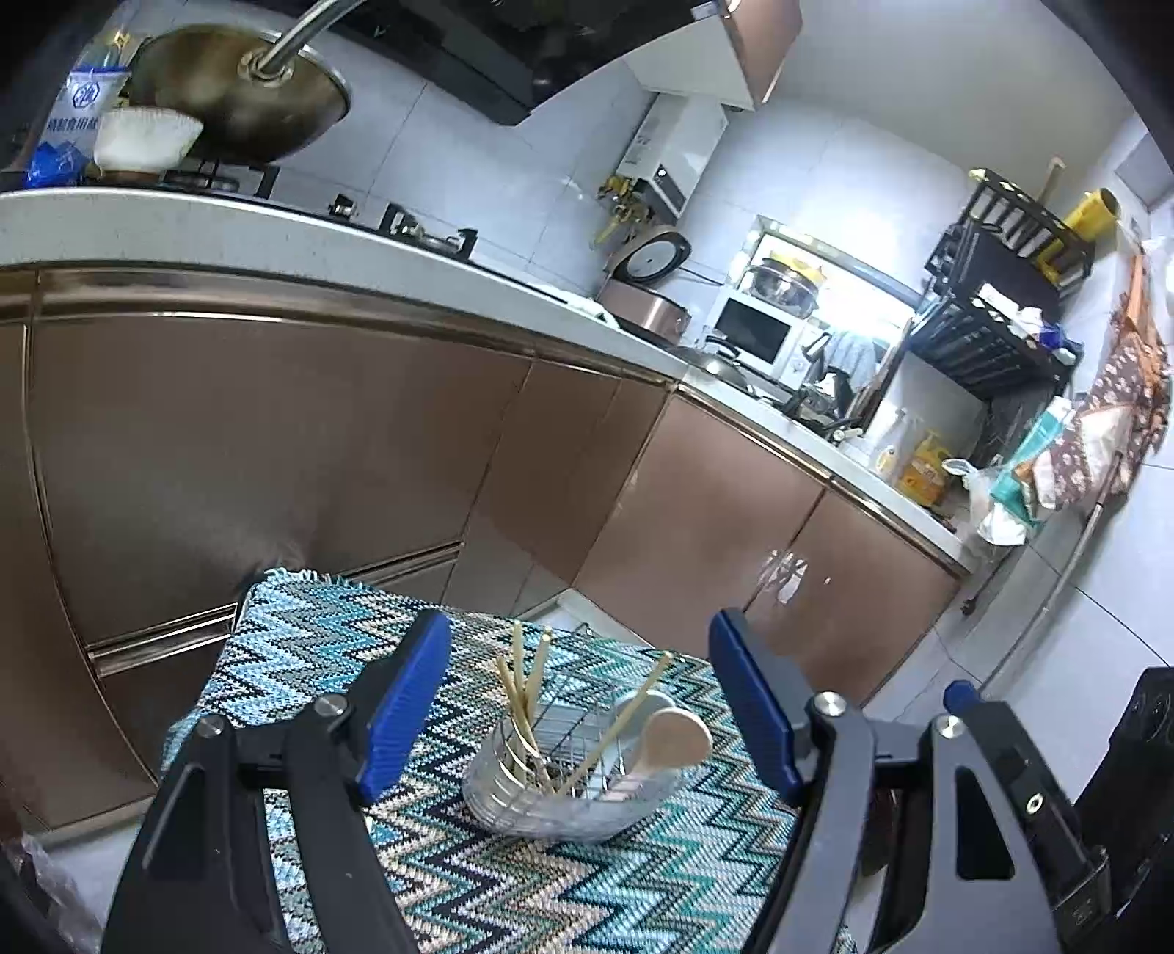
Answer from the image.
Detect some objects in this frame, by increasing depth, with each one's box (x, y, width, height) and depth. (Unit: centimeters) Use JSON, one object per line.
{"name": "wooden chopstick", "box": [525, 627, 28, 95], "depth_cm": 23.2}
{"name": "wire utensil basket", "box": [462, 696, 228, 146], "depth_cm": 24.0}
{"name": "wooden spoon", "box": [600, 708, 112, 93], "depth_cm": 27.2}
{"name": "white water heater", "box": [616, 93, 113, 131], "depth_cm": 115.4}
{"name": "white microwave", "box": [706, 286, 114, 102], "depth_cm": 141.9}
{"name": "rice cooker", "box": [597, 225, 94, 121], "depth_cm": 143.4}

